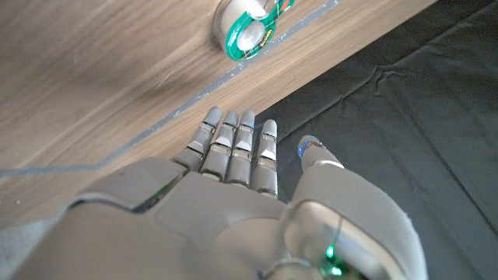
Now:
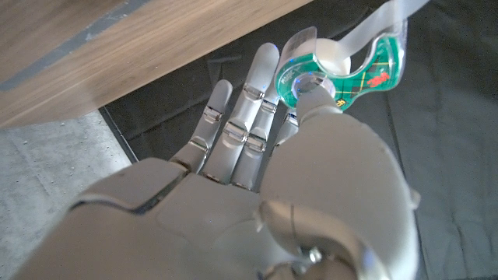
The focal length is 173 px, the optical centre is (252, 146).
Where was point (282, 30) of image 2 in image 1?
[307, 95]
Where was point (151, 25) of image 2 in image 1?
[219, 100]
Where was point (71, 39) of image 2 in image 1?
[164, 117]
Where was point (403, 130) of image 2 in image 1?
[457, 161]
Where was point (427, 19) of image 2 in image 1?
[434, 65]
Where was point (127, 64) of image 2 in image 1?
[188, 137]
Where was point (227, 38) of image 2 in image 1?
[264, 107]
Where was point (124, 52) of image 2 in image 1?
[191, 126]
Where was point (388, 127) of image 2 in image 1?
[439, 160]
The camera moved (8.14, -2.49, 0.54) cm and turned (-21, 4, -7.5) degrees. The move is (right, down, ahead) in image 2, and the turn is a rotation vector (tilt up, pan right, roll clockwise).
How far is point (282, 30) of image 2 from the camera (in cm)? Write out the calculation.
Same point in image 1: (307, 95)
Lens distortion: small, but non-square pixels can throw off triangulation
Depth by eye ≈ 42.9 cm
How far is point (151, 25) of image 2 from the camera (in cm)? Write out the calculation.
Same point in image 1: (219, 100)
Lens distortion: small, but non-square pixels can throw off triangulation
Depth by eye ≈ 23.9 cm
